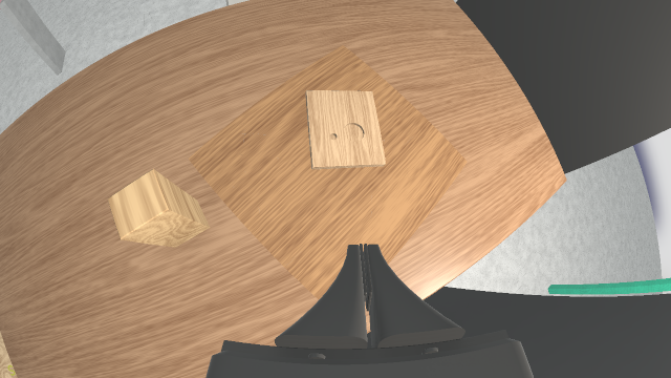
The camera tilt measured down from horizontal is 72 deg.
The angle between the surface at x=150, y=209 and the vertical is 90 deg.
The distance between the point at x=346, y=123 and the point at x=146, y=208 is 23 cm.
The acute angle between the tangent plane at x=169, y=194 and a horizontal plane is 90 deg.
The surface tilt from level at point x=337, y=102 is 0 deg.
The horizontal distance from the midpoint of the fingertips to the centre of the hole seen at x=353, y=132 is 14 cm.
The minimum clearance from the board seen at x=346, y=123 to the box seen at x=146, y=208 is 13 cm.
